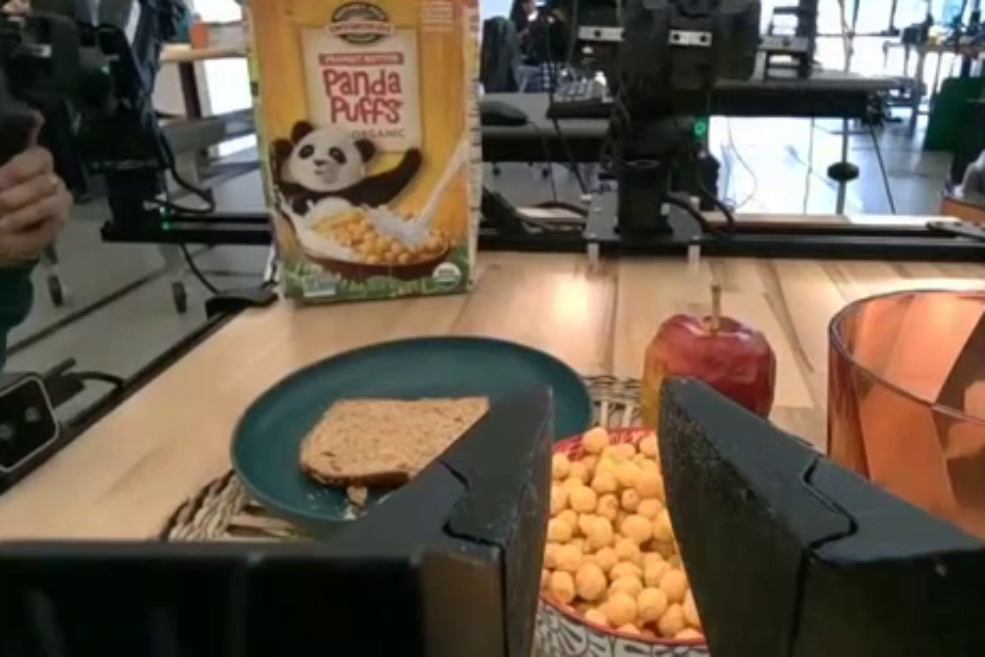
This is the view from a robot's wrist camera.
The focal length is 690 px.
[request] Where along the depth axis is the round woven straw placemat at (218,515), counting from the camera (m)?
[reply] 0.354
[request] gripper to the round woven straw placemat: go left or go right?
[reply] left
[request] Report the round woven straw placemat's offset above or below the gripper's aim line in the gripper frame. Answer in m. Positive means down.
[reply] 0.183
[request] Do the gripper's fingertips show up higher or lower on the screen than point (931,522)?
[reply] higher
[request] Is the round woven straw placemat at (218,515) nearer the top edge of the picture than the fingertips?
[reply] no
